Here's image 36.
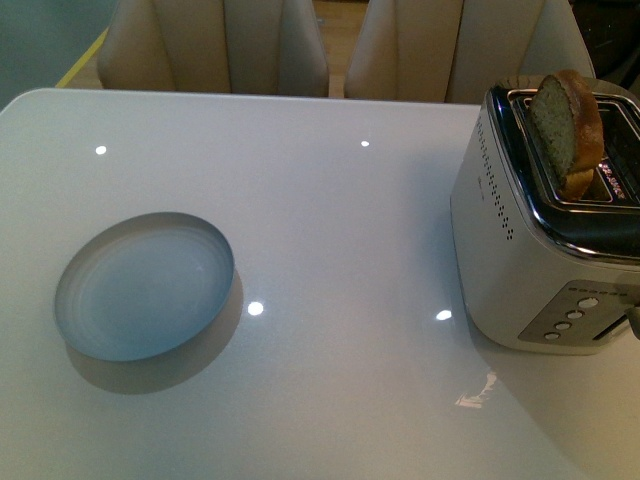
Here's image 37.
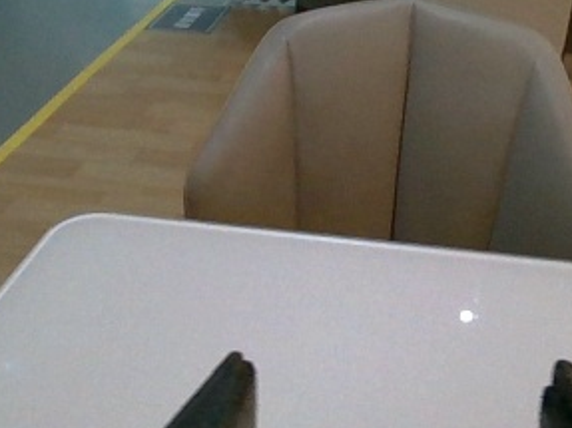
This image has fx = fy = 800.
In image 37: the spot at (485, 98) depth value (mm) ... 884
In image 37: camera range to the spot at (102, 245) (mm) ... 799
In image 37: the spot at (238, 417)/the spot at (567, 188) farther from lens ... spot at (567, 188)
